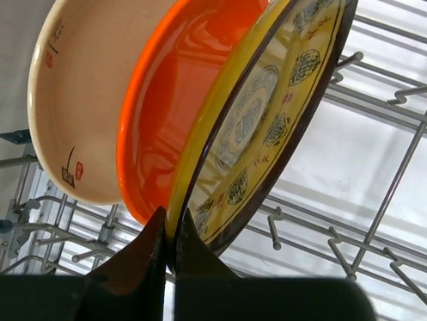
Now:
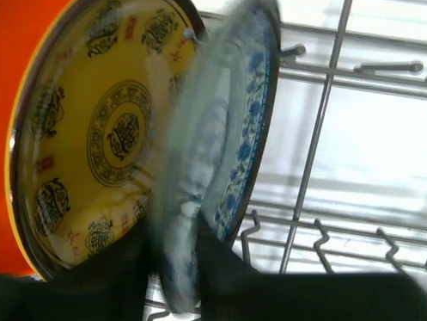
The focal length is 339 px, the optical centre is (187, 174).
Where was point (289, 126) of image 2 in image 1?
[370, 163]
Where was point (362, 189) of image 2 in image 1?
[424, 233]
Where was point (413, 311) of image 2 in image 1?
on the gripper
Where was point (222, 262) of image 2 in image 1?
on the gripper
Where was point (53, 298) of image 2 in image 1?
on the gripper
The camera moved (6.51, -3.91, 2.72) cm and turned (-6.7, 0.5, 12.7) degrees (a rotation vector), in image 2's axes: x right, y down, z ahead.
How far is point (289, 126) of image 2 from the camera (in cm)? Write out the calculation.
Match in image 1: (370, 163)
Lens distortion: small
Corrected for the turn = (370, 163) rotated by (6.7, -0.5, -12.7) degrees = (358, 83)
Shift in x = 358 - 289 = 69 px
Pixels from centre = 358 - 187 = 171 px
Depth = (focal length * move right - pixels from centre * move ahead) / shift = (339 * 6.51 - 171 * 2.72) / 69 = (2206.89 - 465.12) / 69 = 1741.77 / 69 = 25.2 cm
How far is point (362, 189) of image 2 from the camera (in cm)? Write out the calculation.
Match in image 1: (424, 233)
Lens distortion: small
Corrected for the turn = (424, 233) rotated by (6.7, -0.5, -12.7) degrees = (421, 141)
Shift in x = 421 - 362 = 59 px
Pixels from centre = 421 - 187 = 234 px
Depth = (focal length * move right - pixels from centre * move ahead) / shift = (339 * 6.51 - 234 * 2.72) / 59 = (2206.89 - 636.48) / 59 = 1570.41 / 59 = 26.6 cm
